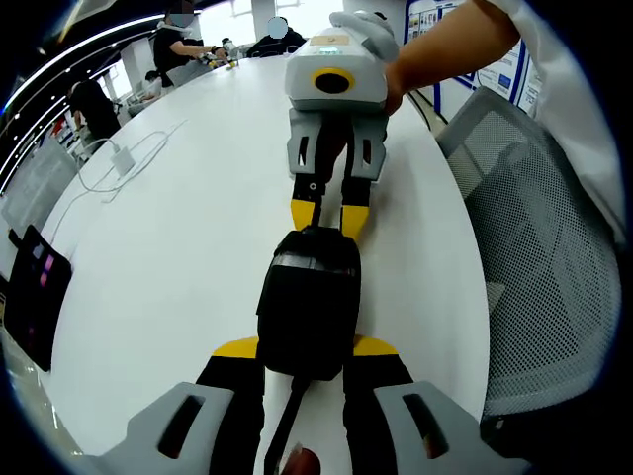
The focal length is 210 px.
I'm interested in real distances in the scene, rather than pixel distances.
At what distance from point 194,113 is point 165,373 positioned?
607 millimetres

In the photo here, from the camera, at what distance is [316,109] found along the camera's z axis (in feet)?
0.49

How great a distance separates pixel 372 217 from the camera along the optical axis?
21.5 centimetres

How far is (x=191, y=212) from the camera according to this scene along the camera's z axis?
228mm

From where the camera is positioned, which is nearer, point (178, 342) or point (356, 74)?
point (356, 74)

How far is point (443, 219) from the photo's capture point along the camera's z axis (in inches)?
8.37

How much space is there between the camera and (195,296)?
170 mm

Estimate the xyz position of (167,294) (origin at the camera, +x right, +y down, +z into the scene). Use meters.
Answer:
(-0.145, 0.055, 0.171)

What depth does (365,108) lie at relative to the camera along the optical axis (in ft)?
0.45

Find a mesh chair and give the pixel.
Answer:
(534, 257)

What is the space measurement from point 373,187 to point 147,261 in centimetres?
28.5

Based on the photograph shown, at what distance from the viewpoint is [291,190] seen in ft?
0.78

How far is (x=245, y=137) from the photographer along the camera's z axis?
32.0 cm

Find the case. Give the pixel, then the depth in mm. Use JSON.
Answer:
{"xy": [309, 308], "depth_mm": 78}

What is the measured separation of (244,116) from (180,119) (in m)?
0.25

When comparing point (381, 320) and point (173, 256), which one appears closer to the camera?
point (381, 320)

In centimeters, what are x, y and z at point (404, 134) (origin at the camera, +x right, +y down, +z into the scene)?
(16.9, -19.3, 32.0)

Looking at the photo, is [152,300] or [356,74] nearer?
[356,74]

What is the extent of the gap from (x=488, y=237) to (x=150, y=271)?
1.386 feet
